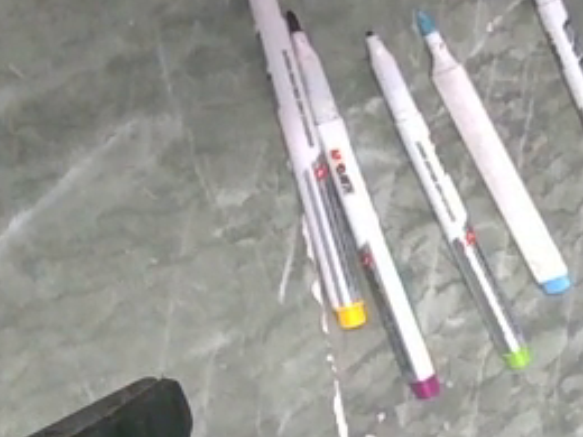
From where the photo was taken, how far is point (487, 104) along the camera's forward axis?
0.35m

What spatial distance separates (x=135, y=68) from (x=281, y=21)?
47mm

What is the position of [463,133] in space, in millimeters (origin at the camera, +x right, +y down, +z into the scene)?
(61, -30, 340)

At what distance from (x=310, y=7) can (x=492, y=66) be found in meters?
0.07

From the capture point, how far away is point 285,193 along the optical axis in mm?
321

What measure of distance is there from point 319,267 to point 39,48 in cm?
10.5

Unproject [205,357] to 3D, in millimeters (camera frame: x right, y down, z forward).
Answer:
(-25, 43, 310)

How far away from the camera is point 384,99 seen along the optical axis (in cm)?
33.1

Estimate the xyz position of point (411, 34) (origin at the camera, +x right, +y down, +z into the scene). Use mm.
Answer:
(43, -63, 339)

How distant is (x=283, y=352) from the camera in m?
0.32

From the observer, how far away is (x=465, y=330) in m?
0.35

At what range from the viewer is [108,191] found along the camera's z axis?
0.30m

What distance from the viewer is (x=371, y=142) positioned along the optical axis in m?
0.33

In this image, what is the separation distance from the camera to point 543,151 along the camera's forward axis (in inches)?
14.17

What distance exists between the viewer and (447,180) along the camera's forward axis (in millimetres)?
334

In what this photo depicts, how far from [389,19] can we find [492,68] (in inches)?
1.74

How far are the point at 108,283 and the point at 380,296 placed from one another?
89 millimetres
